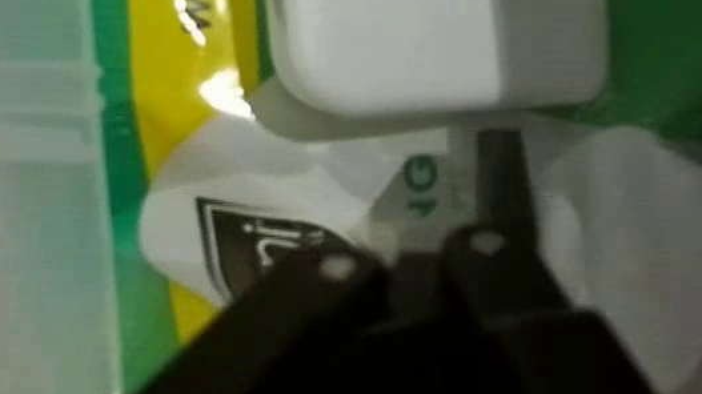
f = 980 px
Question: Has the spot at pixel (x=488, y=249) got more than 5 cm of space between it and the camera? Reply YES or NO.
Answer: YES

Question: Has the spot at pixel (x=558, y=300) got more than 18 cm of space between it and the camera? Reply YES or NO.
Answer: NO

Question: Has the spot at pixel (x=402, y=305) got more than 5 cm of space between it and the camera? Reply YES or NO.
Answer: YES

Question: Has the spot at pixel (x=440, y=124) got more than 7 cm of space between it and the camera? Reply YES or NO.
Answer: YES

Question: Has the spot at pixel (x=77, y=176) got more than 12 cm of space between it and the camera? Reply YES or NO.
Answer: YES

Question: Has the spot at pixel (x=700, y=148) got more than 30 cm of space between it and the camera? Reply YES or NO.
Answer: NO

